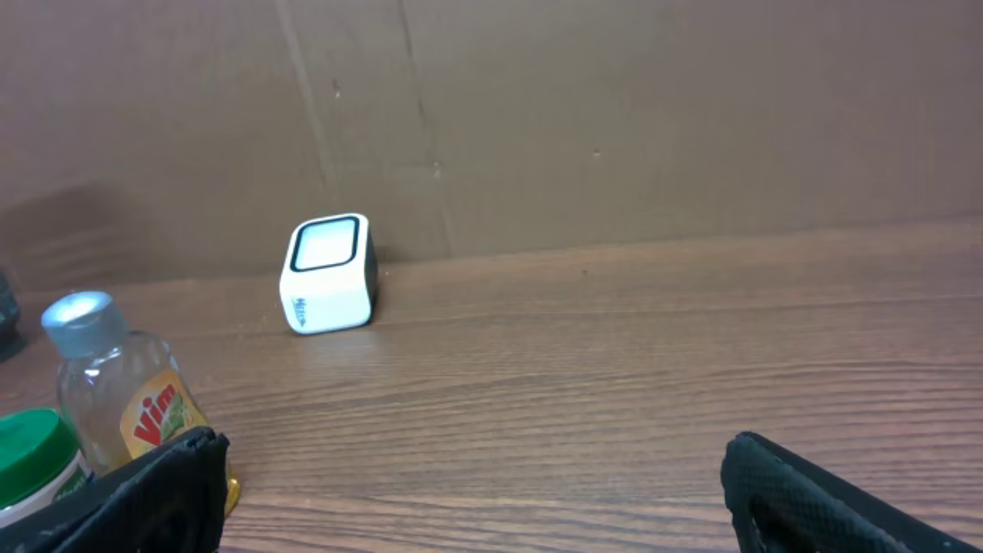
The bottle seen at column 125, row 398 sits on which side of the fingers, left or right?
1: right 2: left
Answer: 2: left
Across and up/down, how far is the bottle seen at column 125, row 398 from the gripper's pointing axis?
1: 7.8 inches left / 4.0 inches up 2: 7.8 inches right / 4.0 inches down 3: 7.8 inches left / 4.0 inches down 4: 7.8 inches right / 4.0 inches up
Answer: 3: 7.8 inches left / 4.0 inches down
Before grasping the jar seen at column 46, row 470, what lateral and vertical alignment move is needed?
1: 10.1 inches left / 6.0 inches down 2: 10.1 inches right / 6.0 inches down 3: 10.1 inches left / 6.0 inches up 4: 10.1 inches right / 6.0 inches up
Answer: 1: 10.1 inches left / 6.0 inches down
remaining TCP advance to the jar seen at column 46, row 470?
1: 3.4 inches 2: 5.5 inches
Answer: 2: 5.5 inches
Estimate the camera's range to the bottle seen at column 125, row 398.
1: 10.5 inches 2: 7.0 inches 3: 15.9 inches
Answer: 1: 10.5 inches
